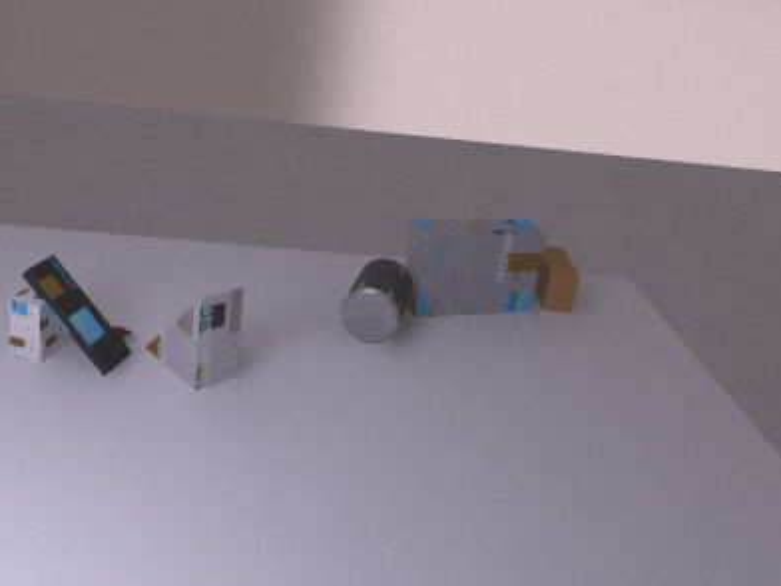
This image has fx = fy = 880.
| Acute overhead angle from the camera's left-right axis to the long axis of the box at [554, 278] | 88° |
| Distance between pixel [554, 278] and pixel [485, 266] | 11.6 cm |
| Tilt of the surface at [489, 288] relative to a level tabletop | 90° |
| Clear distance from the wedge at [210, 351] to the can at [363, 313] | 16.4 cm |
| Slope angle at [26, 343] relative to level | 90° |
